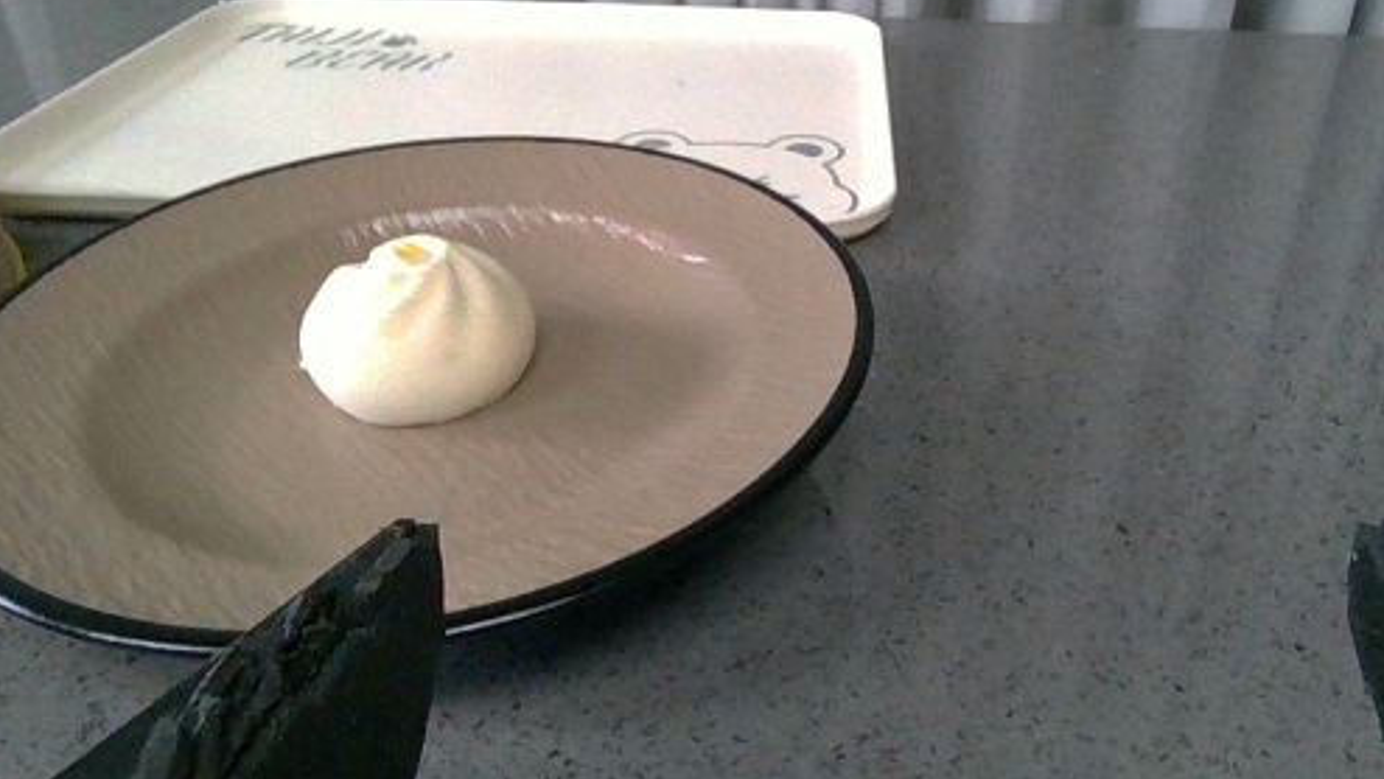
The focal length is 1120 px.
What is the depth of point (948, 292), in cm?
40.2
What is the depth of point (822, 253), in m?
0.320
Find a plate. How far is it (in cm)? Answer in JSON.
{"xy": [130, 460], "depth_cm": 26.0}
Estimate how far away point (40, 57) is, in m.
0.626
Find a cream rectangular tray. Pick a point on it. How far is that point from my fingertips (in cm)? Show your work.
Where the fingertips would meet: pixel (870, 555), depth ≈ 10.0 cm
Cream rectangular tray: pixel (771, 96), depth ≈ 56.7 cm
Forward = object depth - fingertip depth = 56.7 - 10.0 = 46.7 cm
Right of the fingertips ≈ -1.3 cm
Down from the fingertips ≈ -12.8 cm
Straight-line distance = √(forward² + right² + down²) = √(46.7² + (-1.3)² + (-12.8)²) = 48.4 cm
